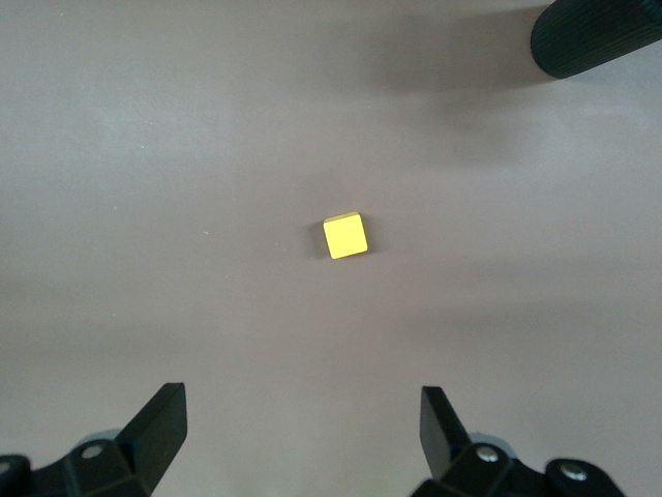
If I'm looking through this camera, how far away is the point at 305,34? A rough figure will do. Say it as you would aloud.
Fifty-three centimetres.
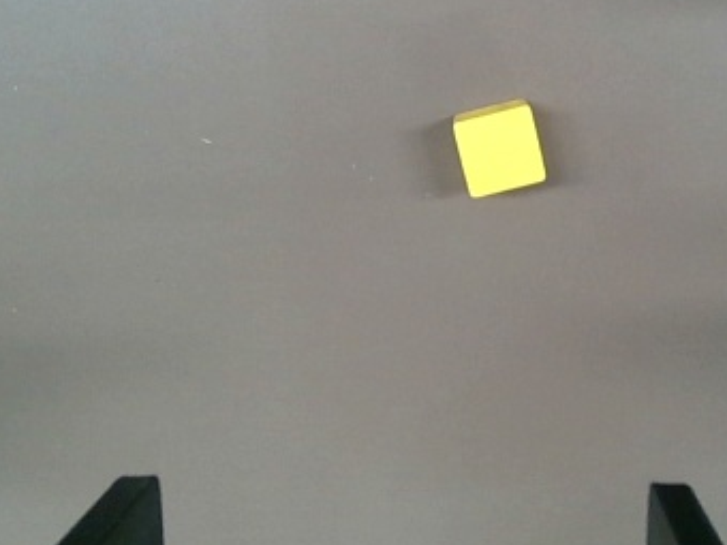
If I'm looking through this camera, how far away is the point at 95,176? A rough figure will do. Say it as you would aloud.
Fifty-nine centimetres.
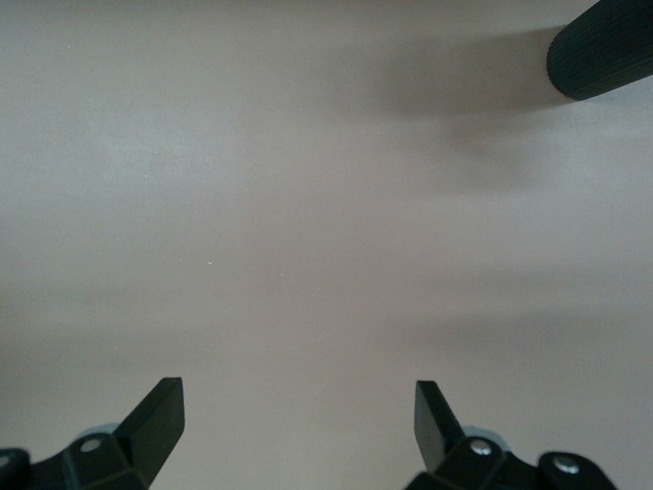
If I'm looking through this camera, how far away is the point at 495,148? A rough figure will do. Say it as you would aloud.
Fifty-one centimetres.
